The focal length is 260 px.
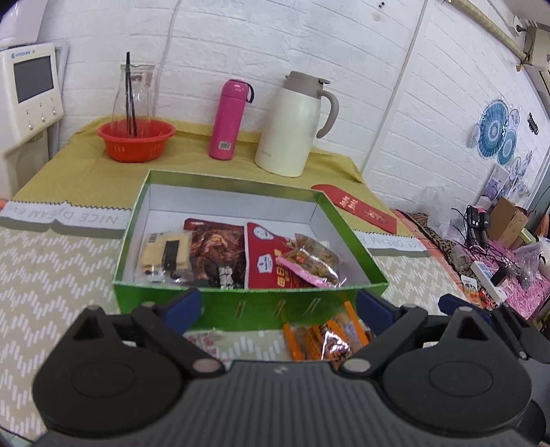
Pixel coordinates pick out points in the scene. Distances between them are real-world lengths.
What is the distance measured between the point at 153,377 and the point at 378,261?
0.43 meters

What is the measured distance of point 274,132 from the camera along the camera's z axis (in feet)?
1.91

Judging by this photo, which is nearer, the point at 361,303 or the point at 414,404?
the point at 414,404

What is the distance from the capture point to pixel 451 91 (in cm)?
70.2

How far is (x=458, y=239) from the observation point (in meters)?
0.86

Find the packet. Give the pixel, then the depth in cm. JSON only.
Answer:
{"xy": [327, 339], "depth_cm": 21.3}

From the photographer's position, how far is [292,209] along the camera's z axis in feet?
1.40

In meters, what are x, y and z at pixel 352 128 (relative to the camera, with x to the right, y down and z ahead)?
(0.211, -0.308, 0.726)

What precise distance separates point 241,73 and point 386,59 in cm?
43.7

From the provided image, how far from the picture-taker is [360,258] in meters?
0.32

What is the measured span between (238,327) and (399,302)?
0.25m

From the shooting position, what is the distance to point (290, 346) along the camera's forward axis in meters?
0.23

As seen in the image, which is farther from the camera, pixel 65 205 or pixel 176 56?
pixel 176 56

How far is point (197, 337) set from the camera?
19.8 cm

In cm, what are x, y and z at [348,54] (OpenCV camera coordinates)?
(18.2, -48.5, 57.8)

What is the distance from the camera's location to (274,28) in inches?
19.59

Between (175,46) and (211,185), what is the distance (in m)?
0.42

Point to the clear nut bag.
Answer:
(315, 263)
